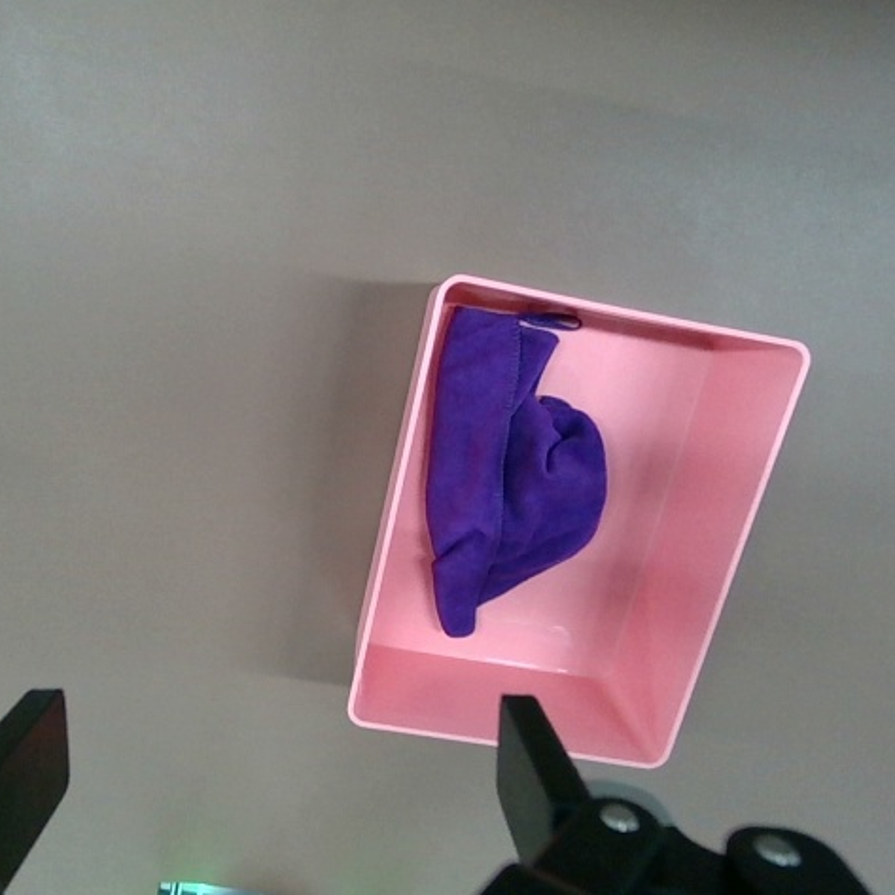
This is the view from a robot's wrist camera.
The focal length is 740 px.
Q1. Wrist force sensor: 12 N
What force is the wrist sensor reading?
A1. The wrist force sensor reads 12 N.

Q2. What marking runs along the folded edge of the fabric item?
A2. A line of stitching

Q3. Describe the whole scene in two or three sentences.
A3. A pink rectangular bin sits at an angle on a plain gray surface, with a purple cloth bunched up inside it. Black gripper fingers reach in from the bottom of the picture, and a bit of something teal and shiny shows at the bottom edge.

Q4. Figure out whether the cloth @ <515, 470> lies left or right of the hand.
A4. right

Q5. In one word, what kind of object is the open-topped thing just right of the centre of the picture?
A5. Bin

